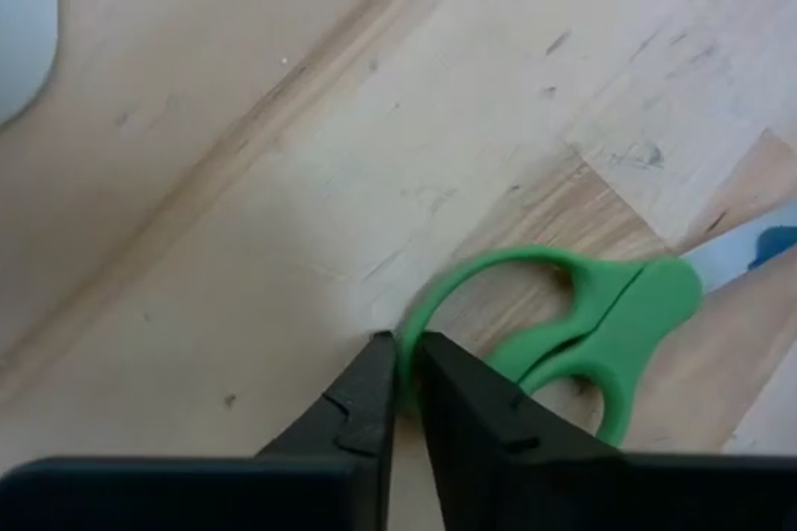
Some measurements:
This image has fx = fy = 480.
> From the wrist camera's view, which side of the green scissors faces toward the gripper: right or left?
left
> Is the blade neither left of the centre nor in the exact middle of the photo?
yes
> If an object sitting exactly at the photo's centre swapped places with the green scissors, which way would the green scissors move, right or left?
left
